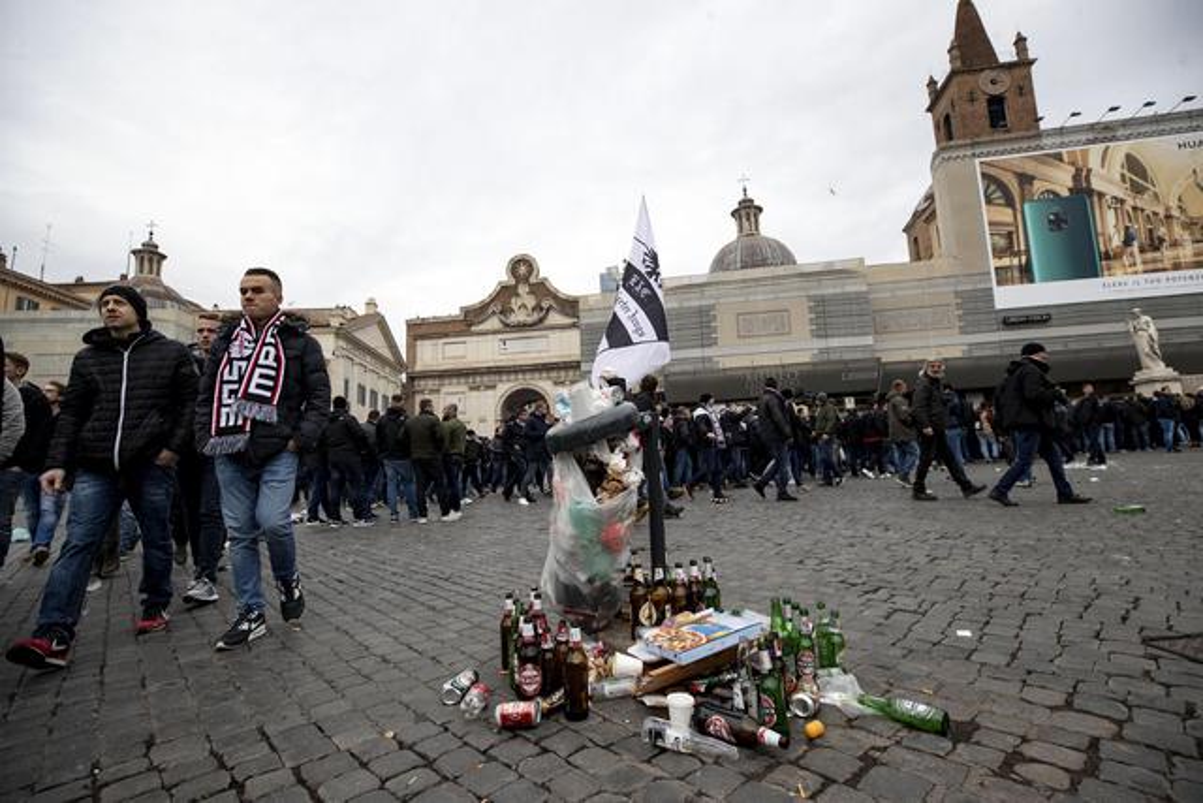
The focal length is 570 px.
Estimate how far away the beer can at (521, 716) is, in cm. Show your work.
Opposite edges: (493, 715), (542, 714)
True size ≈ 20.0 cm
Apparent size = √((542 − 493)² + (715 − 714)²) = 49 px
Distance = focal length × true size / apparent size = 570 × 20.0 / 49 = 232.7 cm
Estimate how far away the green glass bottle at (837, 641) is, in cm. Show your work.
Opposite edges: (835, 610), (838, 667)
True size ≈ 26.5 cm
Apparent size = √((838 − 835)² + (667 − 610)²) = 57 px
Distance = focal length × true size / apparent size = 570 × 26.5 / 57 = 265.0 cm
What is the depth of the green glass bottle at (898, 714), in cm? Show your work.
Opposite edges: (858, 700), (949, 724)
True size ≈ 37.1 cm
Apparent size = √((949 − 858)² + (724 − 700)²) = 94 px
Distance = focal length × true size / apparent size = 570 × 37.1 / 94 = 225.0 cm
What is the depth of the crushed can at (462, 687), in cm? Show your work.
Opposite edges: (472, 668), (443, 704)
True size ≈ 21.5 cm
Apparent size = √((472 − 443)² + (704 − 668)²) = 46 px
Distance = focal length × true size / apparent size = 570 × 21.5 / 46 = 266.4 cm
